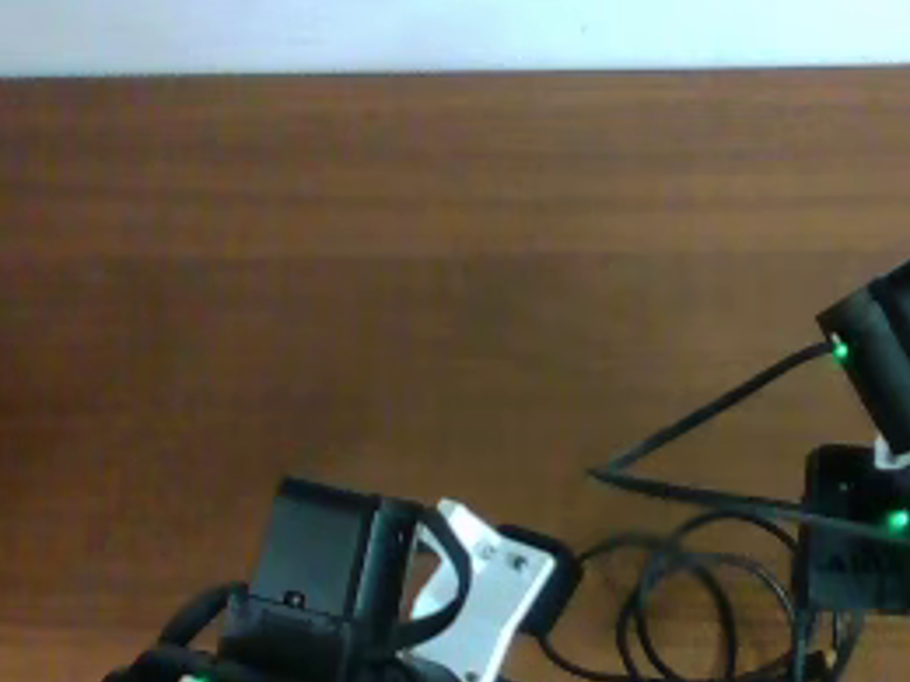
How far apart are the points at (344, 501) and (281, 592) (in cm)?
4.2
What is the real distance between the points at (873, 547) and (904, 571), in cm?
2.2
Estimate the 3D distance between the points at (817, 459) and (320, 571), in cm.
19.8
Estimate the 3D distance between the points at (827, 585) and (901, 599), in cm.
3.1
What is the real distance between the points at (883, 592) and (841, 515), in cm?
3.5
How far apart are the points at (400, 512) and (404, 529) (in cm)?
0.8
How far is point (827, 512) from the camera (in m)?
0.63
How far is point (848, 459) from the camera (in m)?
0.64
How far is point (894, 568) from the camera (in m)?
0.62
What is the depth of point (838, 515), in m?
0.63
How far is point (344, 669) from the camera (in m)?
0.61
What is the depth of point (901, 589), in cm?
63.1
